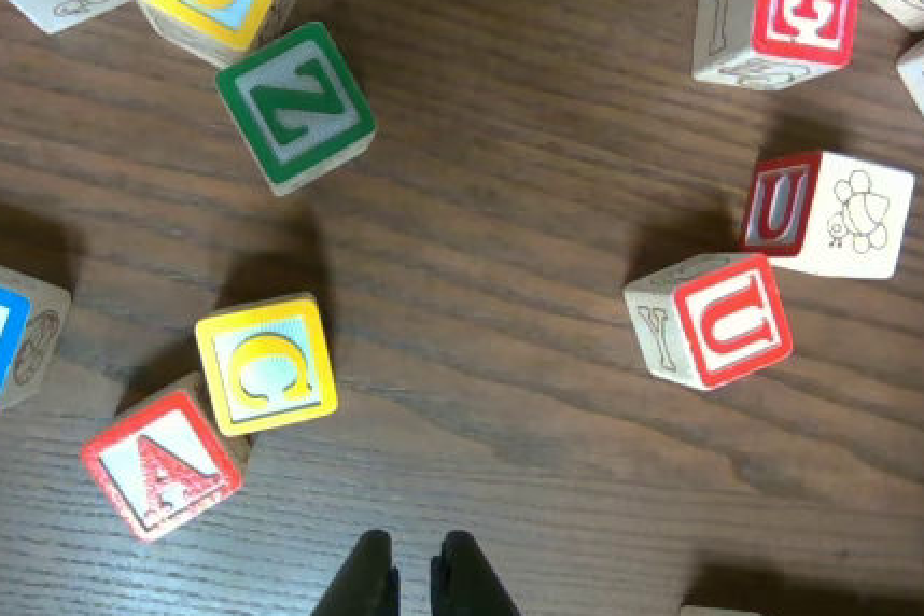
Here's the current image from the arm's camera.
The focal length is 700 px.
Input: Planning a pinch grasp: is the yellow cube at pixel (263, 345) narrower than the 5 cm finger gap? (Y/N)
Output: Y
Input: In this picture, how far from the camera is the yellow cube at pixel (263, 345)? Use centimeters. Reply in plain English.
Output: The yellow cube at pixel (263, 345) is at a depth of 17.0 cm.
